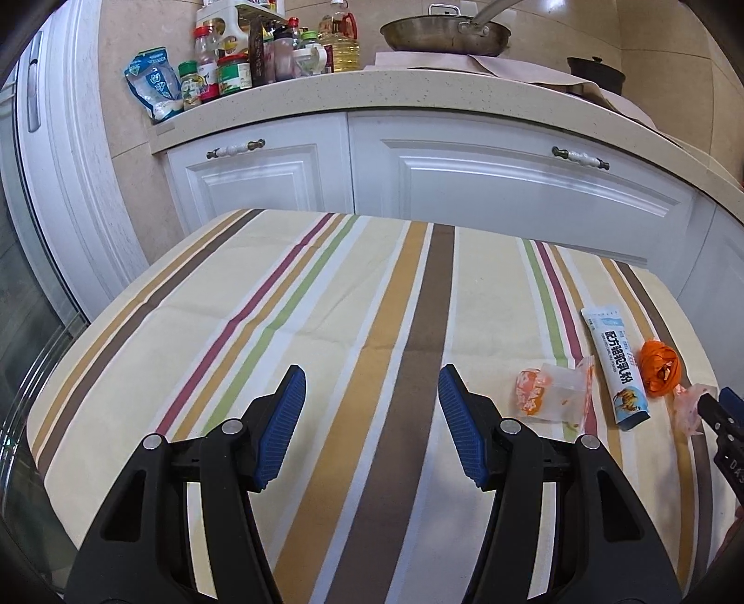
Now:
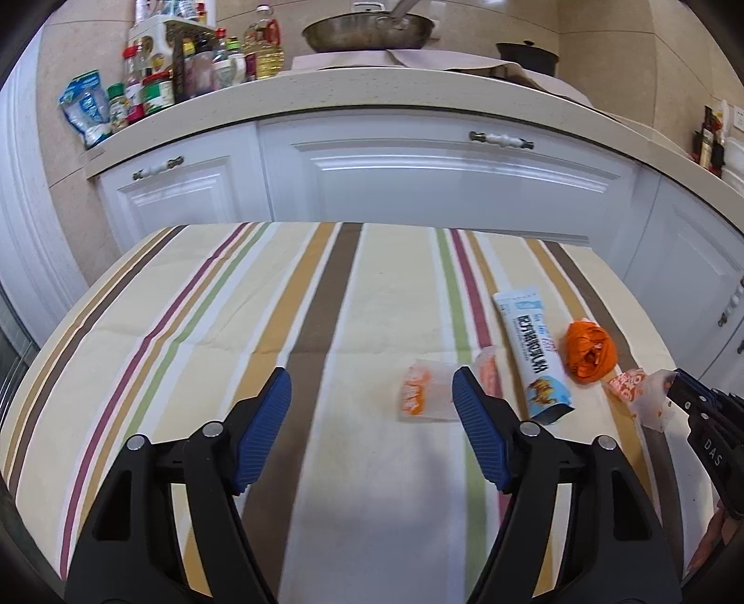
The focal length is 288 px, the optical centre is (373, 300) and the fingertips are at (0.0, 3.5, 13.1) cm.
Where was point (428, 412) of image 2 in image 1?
[540, 413]
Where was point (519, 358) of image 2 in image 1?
[607, 370]
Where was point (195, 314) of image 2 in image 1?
[289, 302]
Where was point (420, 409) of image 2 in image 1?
[536, 409]
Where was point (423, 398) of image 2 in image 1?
[541, 400]
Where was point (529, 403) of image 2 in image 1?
[616, 410]
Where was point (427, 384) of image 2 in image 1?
[547, 387]
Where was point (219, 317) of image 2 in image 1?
[318, 308]
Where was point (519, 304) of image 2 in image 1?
[604, 320]
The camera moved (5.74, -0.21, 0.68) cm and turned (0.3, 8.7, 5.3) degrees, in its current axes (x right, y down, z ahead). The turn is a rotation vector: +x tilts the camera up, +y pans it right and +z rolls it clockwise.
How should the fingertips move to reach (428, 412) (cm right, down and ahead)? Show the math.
Match in image 1: (540, 413)
Lens distortion: too large to triangulate
Estimated depth ≈ 16.0 cm
Right of the camera ≈ 3.3 cm
Down from the camera ≈ 6.7 cm
From the fingertips = (right, down, depth) - fingertips = (3.3, 6.7, 16.0) - (0.0, 3.5, 13.1) = (3.3, 3.2, 2.9) cm
Would the fingertips close on that exact spot? no
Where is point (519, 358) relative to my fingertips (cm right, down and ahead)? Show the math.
Match in image 1: (607, 370)
Lens distortion: too large to triangulate
Estimated depth ≈ 18.7 cm
Right of the camera ≈ 10.7 cm
Down from the camera ≈ 4.3 cm
From the fingertips = (right, down, depth) - fingertips = (10.7, 4.3, 18.7) - (0.0, 3.5, 13.1) = (10.7, 0.8, 5.6) cm
Would the fingertips close on that exact spot? no
